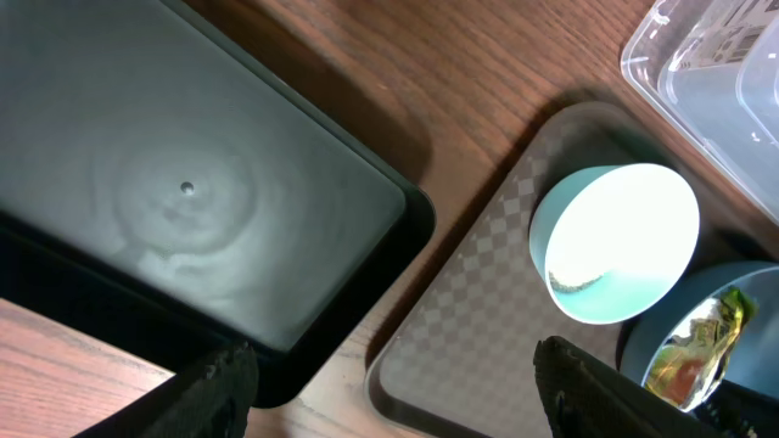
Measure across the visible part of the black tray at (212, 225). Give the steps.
Actual span ≈ 18.8 cm
Edge pixels: (59, 320), (261, 65)
Span in pixels = √((261 - 59)² + (320 - 65)²) = 325 px
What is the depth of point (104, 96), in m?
0.226
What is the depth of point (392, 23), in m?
0.244
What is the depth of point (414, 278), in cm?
30.5
